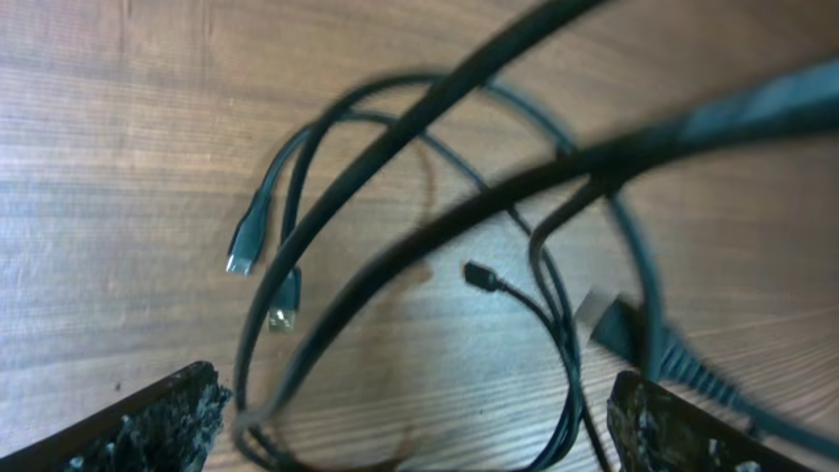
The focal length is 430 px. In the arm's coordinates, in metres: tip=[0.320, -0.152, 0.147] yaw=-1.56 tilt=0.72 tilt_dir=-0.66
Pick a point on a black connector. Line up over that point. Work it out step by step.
Black connector: pixel (252, 228)
Going straight down, the gripper lands at: (281, 317)
Offset right in the image ≈ -0.017 m
Offset up in the image ≈ 0.049 m
Image right, in the arm's axes = (cos(yaw), sin(yaw)) = (cos(-1.56), sin(-1.56)) = (0.011, -1.000)
Image up, in the arm's axes = (-sin(yaw), cos(yaw)) = (1.000, 0.011)
Move = offset right × image right + offset up × image up = -0.017 × (0.011, -1.000) + 0.049 × (1.000, 0.011) = (0.049, 0.018) m
Goal = tip + move = (0.320, -0.152) + (0.049, 0.018) = (0.369, -0.134) m
Length of the move = √(0.049² + 0.018²) = 0.052 m
Lined up before moving (within 0.02 m)? 0.052 ≥ 0.02, so no
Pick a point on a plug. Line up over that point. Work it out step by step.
Plug: pixel (286, 296)
Going straight down, the gripper lands at: (281, 317)
Offset right in the image ≈ 0.002 m
Offset up in the image ≈ 0.012 m
Image right, in the arm's axes = (cos(yaw), sin(yaw)) = (cos(-1.56), sin(-1.56)) = (0.011, -1.000)
Image up, in the arm's axes = (-sin(yaw), cos(yaw)) = (1.000, 0.011)
Move = offset right × image right + offset up × image up = 0.002 × (0.011, -1.000) + 0.012 × (1.000, 0.011) = (0.012, -0.002) m
Goal = tip + move = (0.320, -0.152) + (0.012, -0.002) = (0.332, -0.154) m
Length of the move = √(0.012² + (-0.002)²) = 0.012 m
Lined up before moving (within 0.02 m)? 0.012 < 0.02, so yes
